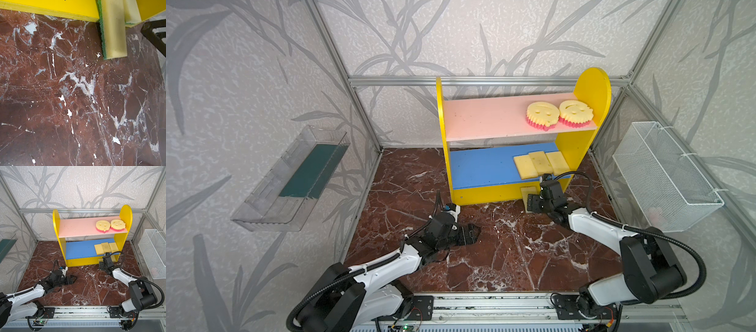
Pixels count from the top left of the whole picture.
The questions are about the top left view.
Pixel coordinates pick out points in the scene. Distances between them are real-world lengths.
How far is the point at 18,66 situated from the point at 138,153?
12.74 inches

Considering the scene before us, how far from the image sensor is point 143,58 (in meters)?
0.52

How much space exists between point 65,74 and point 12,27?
0.10m

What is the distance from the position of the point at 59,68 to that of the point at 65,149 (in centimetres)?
10.8

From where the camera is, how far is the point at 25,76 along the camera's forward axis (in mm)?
172

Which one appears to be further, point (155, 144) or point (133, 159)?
point (155, 144)

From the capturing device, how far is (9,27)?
0.17m

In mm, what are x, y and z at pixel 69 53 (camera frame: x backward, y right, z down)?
(-248, -23, -44)

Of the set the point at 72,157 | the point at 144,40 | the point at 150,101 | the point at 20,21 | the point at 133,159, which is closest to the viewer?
the point at 20,21

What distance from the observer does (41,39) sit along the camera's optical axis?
0.21 metres

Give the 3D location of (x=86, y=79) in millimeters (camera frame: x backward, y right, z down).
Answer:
(-271, 4, -5)

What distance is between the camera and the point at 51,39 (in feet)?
0.72

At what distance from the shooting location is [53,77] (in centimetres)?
20.9

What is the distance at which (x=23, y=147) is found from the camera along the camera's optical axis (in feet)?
0.49

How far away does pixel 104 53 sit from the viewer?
0.33m

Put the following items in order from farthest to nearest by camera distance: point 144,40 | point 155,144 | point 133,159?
1. point 144,40
2. point 155,144
3. point 133,159

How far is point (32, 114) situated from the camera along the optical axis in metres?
0.17

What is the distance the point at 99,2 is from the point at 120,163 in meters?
0.29

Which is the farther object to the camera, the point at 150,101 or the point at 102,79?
the point at 150,101

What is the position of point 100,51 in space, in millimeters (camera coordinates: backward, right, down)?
(-326, 30, -58)

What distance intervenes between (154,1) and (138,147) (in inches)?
13.10

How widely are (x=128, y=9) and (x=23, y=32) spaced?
29.3cm

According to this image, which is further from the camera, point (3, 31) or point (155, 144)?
point (155, 144)
